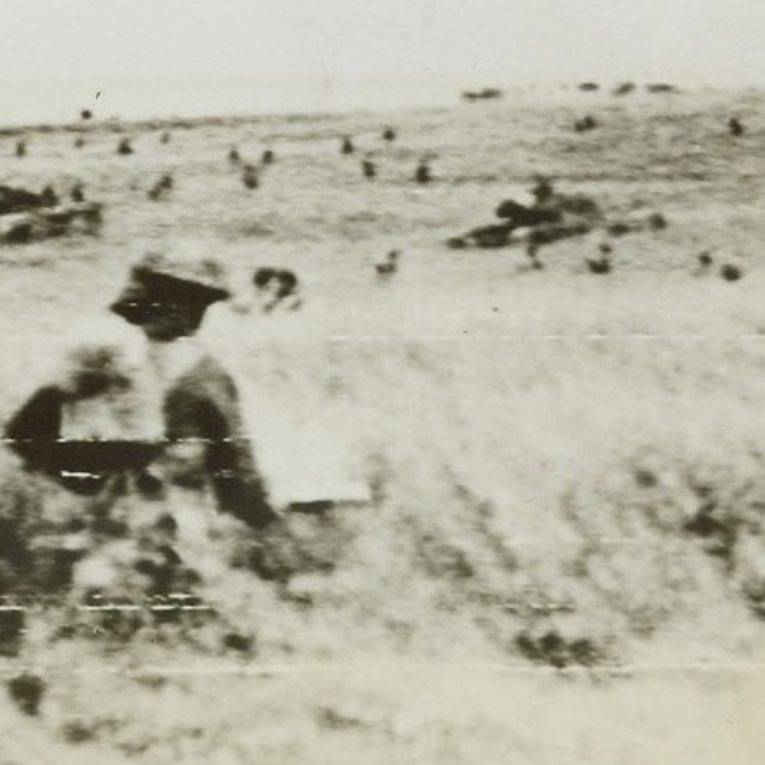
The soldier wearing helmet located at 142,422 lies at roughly 4.6 m from the camera.
